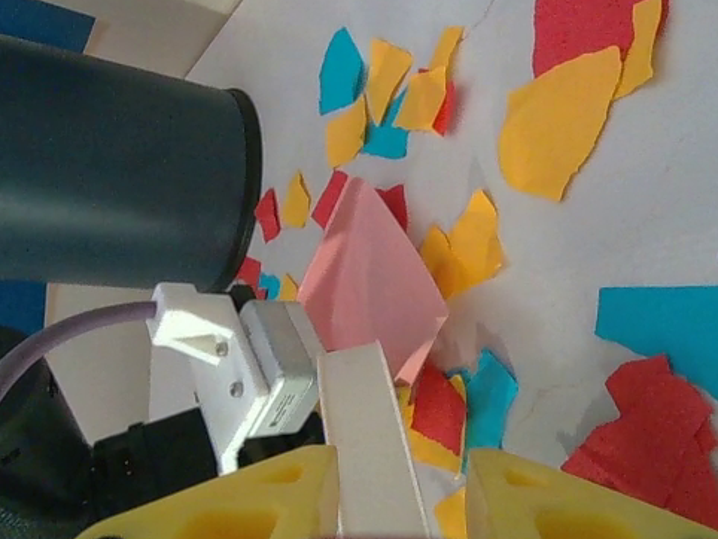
camera to the brush at (370, 442) distance pls
Report lengths in meters. Leave out the unit. -> 0.163
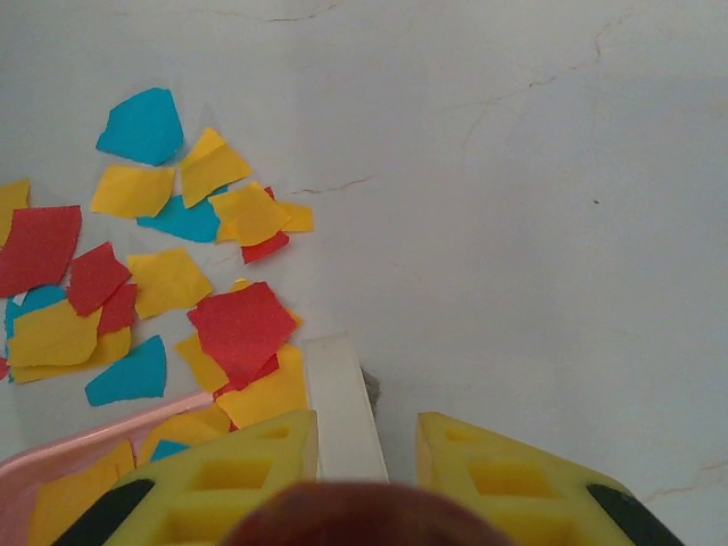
camera to the white-backed brush at (341, 404) distance pls
Report lengths in meters. Leave out the unit. -> 0.166
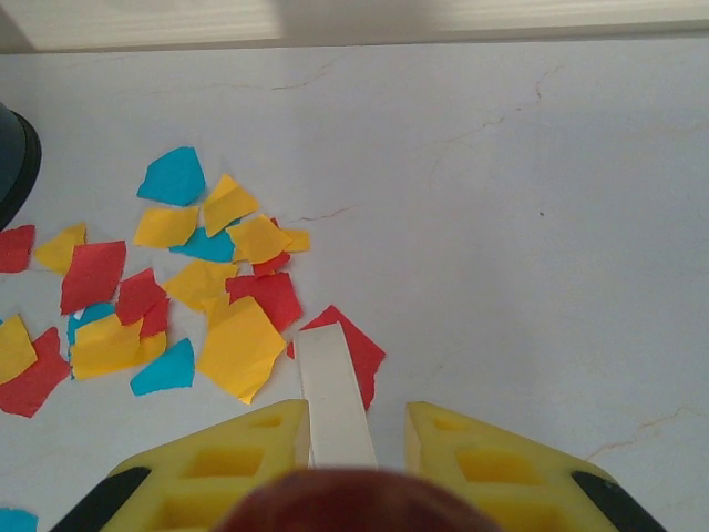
camera to the red scrap at (361, 349) distance pls
Report lengths in meters. Leave out the unit. -> 0.313
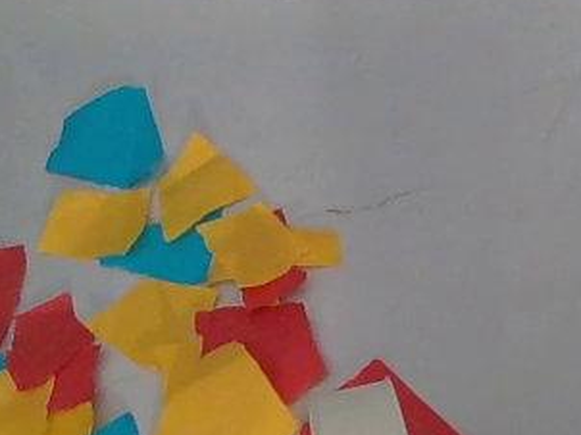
camera to point (231, 185) distance pls
Report lengths in meters. Leave out the unit. -> 0.404
